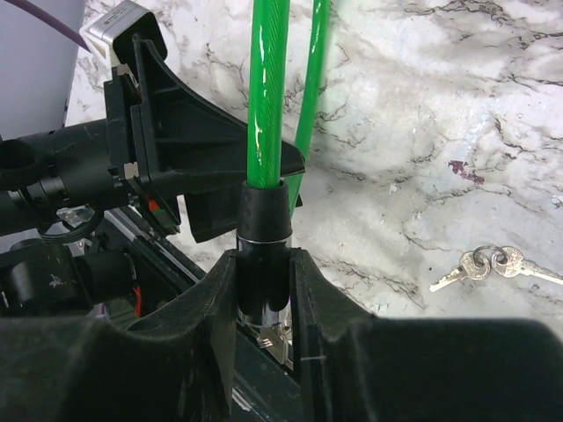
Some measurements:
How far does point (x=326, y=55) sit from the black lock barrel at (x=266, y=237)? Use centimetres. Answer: 21.6
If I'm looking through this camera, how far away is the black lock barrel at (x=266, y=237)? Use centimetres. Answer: 12.2
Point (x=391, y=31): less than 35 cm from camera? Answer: yes
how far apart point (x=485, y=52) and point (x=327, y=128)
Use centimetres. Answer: 12.0
